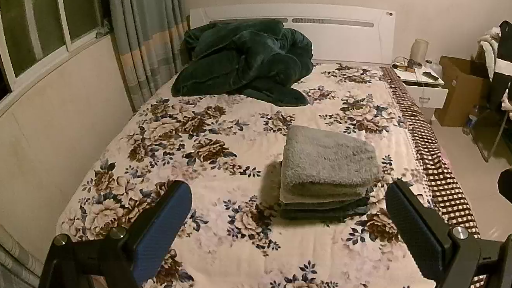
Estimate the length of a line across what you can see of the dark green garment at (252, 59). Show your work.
Actual span ≈ 90.8 cm
Edge pixels: (189, 54), (312, 65)
Apparent span = √((312 - 189)² + (65 - 54)²) = 123 px
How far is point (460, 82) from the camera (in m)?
1.572
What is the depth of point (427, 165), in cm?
88.7
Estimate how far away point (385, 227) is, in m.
0.687
